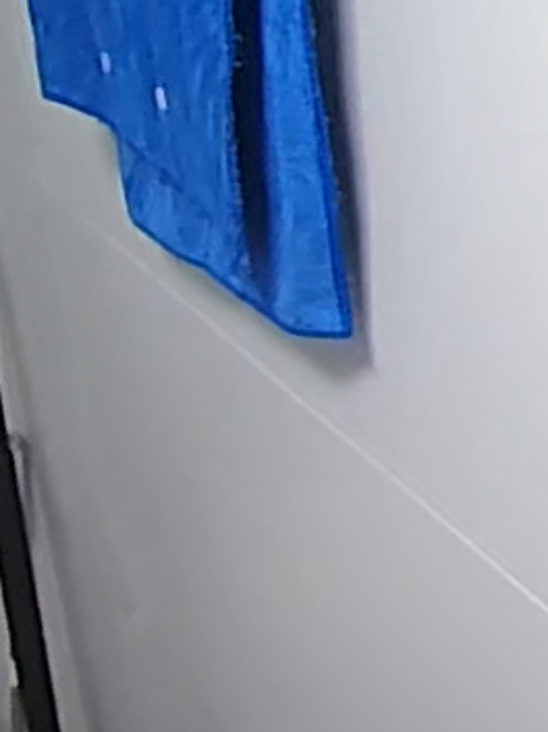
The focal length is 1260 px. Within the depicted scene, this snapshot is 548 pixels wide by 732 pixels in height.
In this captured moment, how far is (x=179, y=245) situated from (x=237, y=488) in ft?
2.307

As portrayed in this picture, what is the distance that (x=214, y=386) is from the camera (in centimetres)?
126.3

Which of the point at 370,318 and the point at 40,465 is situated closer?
the point at 370,318

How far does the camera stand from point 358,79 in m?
0.518

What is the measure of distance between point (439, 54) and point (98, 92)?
213mm

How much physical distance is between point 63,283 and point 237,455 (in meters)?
0.290

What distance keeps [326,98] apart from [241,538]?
900 mm

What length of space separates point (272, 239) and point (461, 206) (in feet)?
0.284

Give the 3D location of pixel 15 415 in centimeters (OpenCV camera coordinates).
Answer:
(-24.6, 4.7, 120.5)

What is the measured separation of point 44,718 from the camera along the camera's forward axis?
119.2cm

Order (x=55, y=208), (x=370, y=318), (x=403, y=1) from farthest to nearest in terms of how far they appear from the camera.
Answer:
(x=55, y=208) → (x=370, y=318) → (x=403, y=1)

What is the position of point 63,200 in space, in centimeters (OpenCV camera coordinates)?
(-17.9, -14.1, 107.5)

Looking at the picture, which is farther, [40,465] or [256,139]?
[40,465]

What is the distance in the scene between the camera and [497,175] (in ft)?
1.840

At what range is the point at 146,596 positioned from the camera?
1356 mm

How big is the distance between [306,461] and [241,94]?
862 millimetres

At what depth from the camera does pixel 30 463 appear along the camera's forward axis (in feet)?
4.109

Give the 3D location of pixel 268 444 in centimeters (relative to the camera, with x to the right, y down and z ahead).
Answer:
(-0.5, 8.2, 131.2)

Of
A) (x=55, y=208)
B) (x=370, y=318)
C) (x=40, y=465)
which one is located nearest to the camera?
(x=370, y=318)

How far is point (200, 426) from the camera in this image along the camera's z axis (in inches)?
50.35

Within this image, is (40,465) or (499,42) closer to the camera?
(499,42)

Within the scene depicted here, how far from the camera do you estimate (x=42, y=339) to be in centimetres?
115.6

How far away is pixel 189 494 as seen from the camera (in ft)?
4.318
